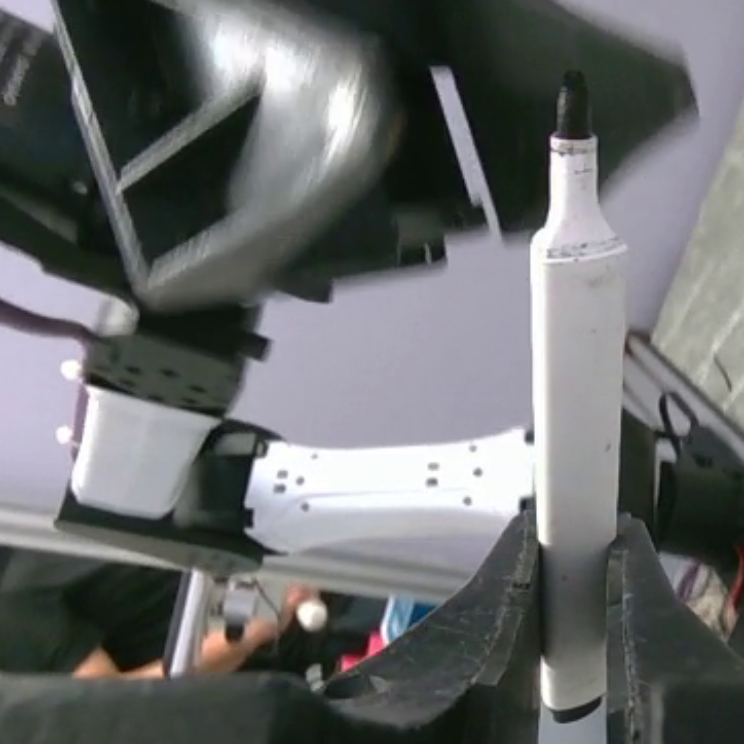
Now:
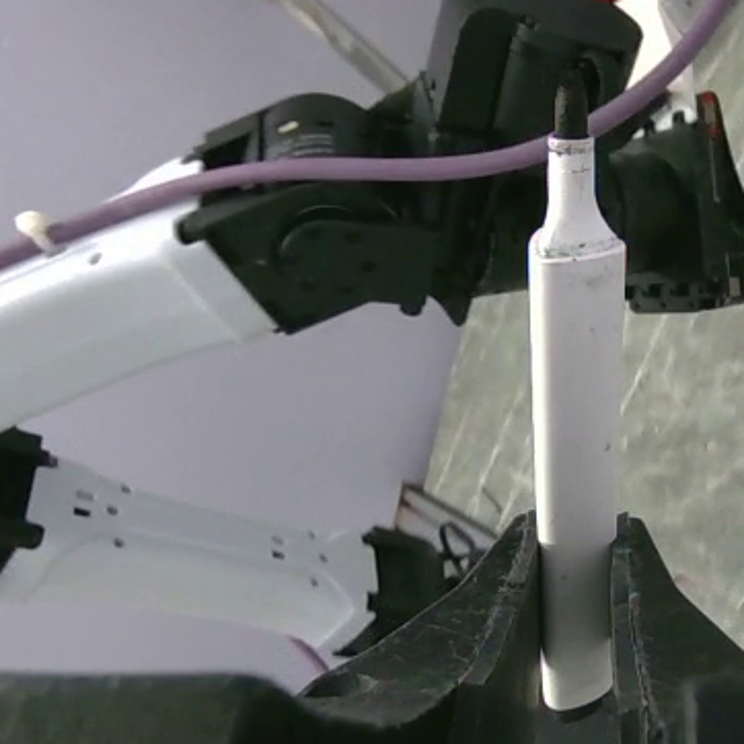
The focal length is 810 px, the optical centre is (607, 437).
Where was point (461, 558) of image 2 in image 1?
[681, 437]
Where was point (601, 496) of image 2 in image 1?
moved
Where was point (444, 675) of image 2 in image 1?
on the gripper
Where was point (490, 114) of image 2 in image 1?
moved
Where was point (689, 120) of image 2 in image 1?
out of view
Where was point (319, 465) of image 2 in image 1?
hidden
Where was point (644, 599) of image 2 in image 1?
on the gripper
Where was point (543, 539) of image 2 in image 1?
on the gripper
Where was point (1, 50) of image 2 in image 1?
out of view
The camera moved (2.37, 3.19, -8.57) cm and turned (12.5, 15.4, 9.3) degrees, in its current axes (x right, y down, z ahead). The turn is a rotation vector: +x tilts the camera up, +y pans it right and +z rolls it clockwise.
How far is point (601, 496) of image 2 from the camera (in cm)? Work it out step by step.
In image 1: it moved, so can't triangulate
Estimated depth ≈ 12.4 cm
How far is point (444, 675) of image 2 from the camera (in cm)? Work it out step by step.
In image 1: it moves with the camera, so can't triangulate
Estimated depth ≈ 7.8 cm
